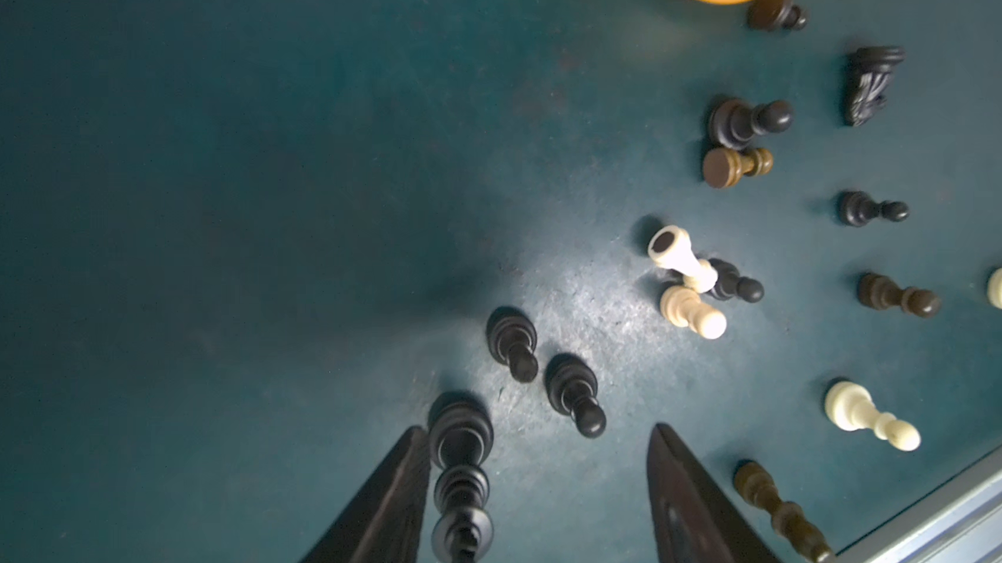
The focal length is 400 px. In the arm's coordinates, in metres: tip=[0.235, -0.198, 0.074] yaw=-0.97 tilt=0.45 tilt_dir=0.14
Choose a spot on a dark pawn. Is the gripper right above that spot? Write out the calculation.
Dark pawn: at (880, 295)
Where the gripper would land: (507, 368)
Error right in the image ≈ 0.172 m
Error up in the image ≈ 0.017 m
Image right, in the arm's axes = (cos(yaw), sin(yaw)) = (cos(-0.97), sin(-0.97)) = (0.565, -0.825)
Image up, in the arm's axes = (-sin(yaw), cos(yaw)) = (0.825, 0.565)
Move = error right · image right + error up · image up = 0.172 · (0.565, -0.825) + 0.017 · (0.825, 0.565) = (0.111, -0.132) m
New position = tip + move = (0.235, -0.198) + (0.111, -0.132) = (0.346, -0.330) m
Length of the move = √(0.111² + (-0.132)²) = 0.172 m
Lined up (within 0.02 m)? 0.172 ≥ 0.02, so no
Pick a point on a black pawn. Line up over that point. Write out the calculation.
Black pawn: at (861, 209)
Where the gripper would land: (507, 368)
Error right in the image ≈ 0.159 m
Error up in the image ≈ 0.053 m
Image right, in the arm's axes = (cos(yaw), sin(yaw)) = (cos(-0.97), sin(-0.97)) = (0.565, -0.825)
Image up, in the arm's axes = (-sin(yaw), cos(yaw)) = (0.825, 0.565)
Move = error right · image right + error up · image up = 0.159 · (0.565, -0.825) + 0.053 · (0.825, 0.565) = (0.134, -0.101) m
New position = tip + move = (0.235, -0.198) + (0.134, -0.101) = (0.369, -0.299) m
Length of the move = √(0.134² + (-0.101)²) = 0.168 m
Lined up before moving (within 0.02 m)? 0.168 ≥ 0.02, so no
